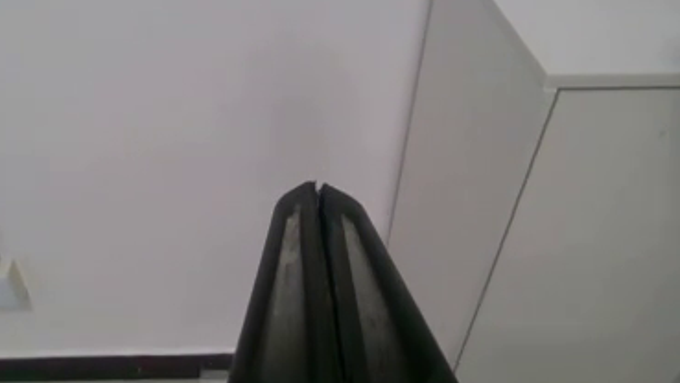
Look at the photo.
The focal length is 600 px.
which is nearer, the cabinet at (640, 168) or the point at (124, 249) the cabinet at (640, 168)
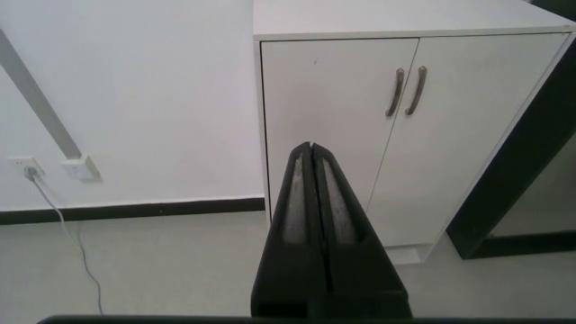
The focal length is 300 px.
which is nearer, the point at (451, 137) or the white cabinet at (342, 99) the white cabinet at (342, 99)
